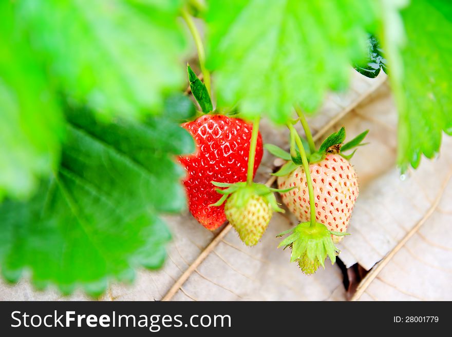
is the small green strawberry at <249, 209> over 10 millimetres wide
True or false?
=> true
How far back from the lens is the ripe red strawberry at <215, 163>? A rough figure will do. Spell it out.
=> two hundred thirty-six millimetres
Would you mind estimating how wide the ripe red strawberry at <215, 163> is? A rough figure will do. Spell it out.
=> twenty-seven millimetres
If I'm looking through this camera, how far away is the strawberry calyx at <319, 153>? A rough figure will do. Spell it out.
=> two hundred forty-seven millimetres
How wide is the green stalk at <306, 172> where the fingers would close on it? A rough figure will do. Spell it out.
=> two millimetres
